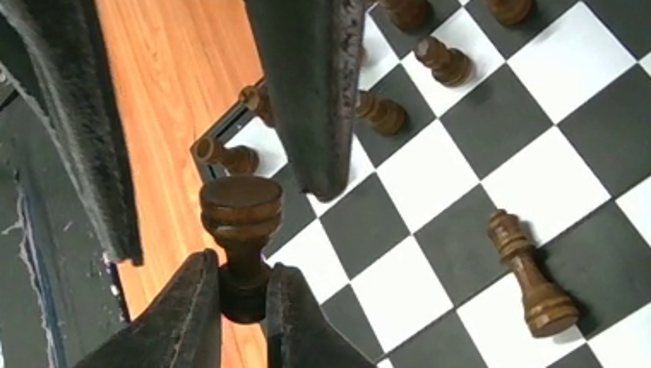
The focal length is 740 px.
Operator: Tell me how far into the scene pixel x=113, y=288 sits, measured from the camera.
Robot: 445 mm.
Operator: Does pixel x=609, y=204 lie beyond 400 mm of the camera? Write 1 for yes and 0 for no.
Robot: 0
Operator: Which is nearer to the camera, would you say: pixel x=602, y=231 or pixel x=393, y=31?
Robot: Pixel x=602, y=231.
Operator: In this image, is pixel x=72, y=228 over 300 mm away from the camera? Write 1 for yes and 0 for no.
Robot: 1
